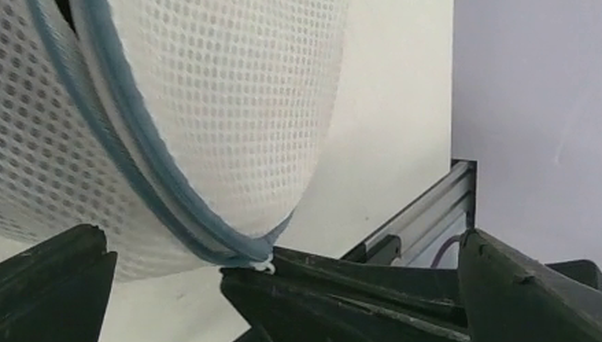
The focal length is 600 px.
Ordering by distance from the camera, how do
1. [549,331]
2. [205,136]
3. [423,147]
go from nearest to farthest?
[549,331]
[205,136]
[423,147]

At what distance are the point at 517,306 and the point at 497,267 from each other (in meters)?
0.012

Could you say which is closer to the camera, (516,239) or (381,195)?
(381,195)

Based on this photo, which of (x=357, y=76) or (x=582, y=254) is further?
(x=582, y=254)

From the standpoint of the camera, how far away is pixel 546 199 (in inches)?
27.43

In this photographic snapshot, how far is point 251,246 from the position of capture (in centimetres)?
18.6

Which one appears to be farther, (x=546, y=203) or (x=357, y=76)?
(x=546, y=203)

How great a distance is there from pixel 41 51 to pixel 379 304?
0.127m

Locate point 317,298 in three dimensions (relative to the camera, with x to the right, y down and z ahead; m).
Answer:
(0.005, 0.041, 0.190)

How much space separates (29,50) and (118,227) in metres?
0.057

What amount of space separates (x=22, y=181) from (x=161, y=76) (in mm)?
50

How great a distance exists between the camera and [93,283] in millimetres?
137

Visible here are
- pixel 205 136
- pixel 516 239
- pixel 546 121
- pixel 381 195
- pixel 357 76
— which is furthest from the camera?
pixel 516 239

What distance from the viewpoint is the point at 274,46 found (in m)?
0.192

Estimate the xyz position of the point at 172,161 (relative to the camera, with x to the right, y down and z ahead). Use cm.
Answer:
(-3.3, -0.2, 15.3)

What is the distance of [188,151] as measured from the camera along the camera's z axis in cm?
15.9

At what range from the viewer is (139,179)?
0.152 metres

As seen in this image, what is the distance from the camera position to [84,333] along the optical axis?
131 mm

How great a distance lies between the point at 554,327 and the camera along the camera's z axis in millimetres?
91

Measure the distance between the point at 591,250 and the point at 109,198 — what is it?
2.156 feet

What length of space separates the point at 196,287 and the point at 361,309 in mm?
197

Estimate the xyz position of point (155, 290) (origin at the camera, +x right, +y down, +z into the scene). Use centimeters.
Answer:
(-8.3, 6.8, 34.1)

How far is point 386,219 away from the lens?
57.4 cm
